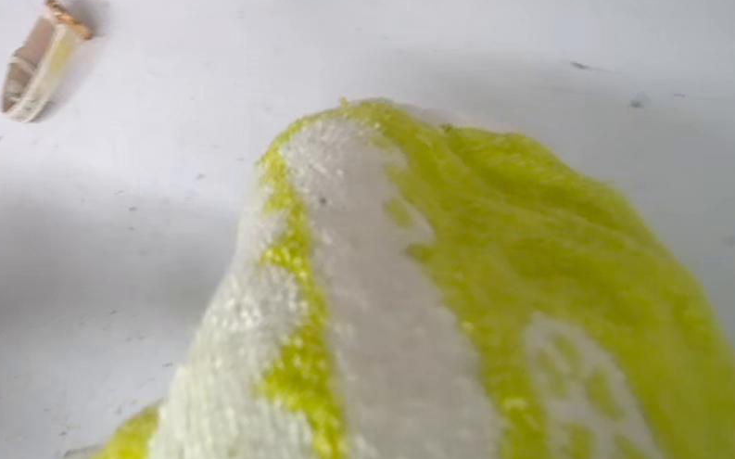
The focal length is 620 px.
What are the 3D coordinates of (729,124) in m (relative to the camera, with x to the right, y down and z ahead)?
(0.148, -0.043, 0.322)

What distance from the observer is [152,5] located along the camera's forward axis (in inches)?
14.17

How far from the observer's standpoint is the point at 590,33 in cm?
33.9

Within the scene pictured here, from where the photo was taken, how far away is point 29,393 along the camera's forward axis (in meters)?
0.291

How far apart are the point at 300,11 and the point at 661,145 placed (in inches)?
7.17

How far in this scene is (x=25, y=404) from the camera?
29.0 centimetres

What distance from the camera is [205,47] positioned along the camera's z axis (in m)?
0.348

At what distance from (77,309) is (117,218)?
5.0 centimetres

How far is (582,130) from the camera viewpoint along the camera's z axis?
324 millimetres

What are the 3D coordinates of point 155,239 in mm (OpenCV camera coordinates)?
(-112, 5, 314)

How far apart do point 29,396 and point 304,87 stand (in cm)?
21.0

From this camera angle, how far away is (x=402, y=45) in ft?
1.123

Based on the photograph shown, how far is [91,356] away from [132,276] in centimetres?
4.3

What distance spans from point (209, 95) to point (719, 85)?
0.236 meters

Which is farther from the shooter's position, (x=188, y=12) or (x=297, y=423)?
(x=188, y=12)

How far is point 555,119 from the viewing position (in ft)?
1.069

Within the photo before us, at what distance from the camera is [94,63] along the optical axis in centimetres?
34.9

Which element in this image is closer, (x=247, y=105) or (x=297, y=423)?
(x=297, y=423)

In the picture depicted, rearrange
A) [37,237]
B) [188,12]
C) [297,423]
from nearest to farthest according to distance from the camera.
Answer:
[297,423] < [37,237] < [188,12]

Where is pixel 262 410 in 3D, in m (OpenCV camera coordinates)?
(-0.013, 0.020, 0.073)

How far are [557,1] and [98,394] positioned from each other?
0.292 meters

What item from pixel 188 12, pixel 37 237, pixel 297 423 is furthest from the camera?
pixel 188 12

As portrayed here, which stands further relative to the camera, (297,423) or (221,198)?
(221,198)
